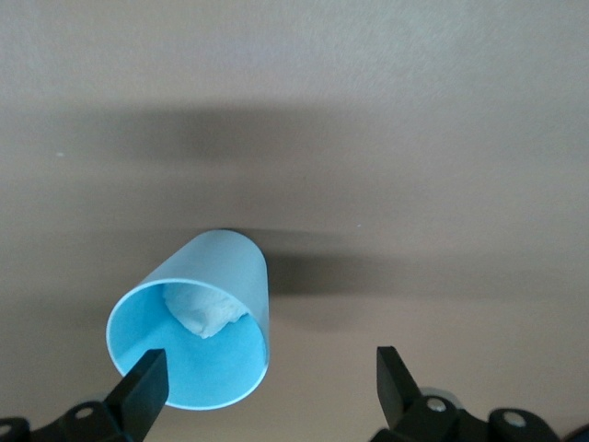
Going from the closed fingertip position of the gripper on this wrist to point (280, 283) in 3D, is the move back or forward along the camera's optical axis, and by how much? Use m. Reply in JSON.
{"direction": "forward", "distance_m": 0.083}

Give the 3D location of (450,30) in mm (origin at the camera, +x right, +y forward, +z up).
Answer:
(82, 189, 102)

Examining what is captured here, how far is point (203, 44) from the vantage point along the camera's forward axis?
0.196m

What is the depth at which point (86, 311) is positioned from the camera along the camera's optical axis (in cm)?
26.3

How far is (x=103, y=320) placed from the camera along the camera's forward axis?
265 mm

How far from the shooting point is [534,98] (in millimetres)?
198

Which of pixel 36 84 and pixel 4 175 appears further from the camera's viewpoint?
pixel 4 175

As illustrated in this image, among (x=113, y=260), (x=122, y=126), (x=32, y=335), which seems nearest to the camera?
(x=122, y=126)

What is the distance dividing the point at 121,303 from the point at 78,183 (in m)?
0.101

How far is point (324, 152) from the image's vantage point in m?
0.214

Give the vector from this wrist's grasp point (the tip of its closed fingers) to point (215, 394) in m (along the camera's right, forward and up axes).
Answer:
(-0.030, 0.017, -0.028)

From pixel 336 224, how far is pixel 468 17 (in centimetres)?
13.5

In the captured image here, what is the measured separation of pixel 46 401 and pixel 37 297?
0.339ft

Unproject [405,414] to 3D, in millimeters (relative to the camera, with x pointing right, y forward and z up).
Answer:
(31, 101, -55)

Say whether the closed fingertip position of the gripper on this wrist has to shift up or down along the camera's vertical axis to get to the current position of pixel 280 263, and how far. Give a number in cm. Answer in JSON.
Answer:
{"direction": "up", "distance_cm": 3.2}

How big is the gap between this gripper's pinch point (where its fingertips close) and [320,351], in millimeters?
112

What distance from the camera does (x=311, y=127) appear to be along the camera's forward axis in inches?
8.24

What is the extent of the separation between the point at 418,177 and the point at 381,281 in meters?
0.074

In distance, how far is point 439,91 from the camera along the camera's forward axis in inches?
7.84

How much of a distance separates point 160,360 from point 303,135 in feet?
0.459

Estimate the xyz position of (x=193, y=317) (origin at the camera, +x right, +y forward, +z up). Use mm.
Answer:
(-64, 221, -59)

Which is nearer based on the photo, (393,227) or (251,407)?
(393,227)

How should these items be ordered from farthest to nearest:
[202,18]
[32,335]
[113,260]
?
[32,335]
[113,260]
[202,18]

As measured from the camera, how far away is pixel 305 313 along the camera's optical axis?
255 mm

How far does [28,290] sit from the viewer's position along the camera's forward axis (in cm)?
25.8

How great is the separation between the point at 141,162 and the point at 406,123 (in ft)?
0.533

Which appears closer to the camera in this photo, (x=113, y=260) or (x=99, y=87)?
(x=99, y=87)
